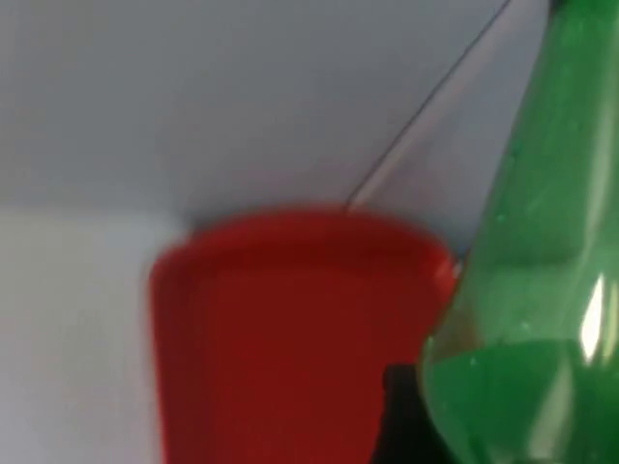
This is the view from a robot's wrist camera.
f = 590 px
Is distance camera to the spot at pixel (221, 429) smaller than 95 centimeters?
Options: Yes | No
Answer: Yes
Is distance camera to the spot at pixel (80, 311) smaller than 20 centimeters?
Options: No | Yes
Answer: No
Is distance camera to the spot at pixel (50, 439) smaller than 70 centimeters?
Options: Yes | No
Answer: Yes
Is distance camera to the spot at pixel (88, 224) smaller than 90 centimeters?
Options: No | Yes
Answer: Yes
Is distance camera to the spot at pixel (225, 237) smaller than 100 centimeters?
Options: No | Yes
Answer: Yes
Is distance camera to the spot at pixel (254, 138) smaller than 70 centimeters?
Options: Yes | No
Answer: Yes
